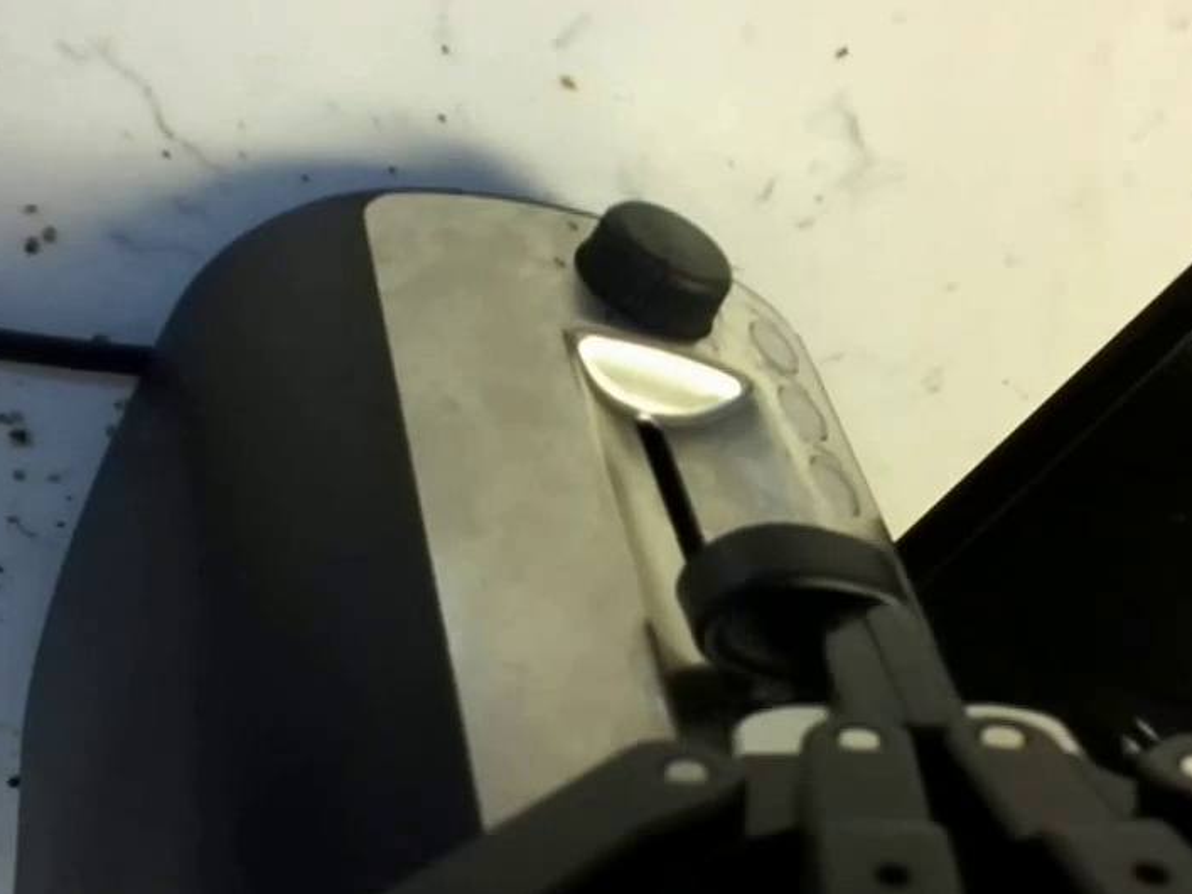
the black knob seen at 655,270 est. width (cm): 2.8
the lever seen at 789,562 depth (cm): 17.5
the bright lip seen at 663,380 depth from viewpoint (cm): 22.1
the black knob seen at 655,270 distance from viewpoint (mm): 224
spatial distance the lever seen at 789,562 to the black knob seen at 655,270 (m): 0.075
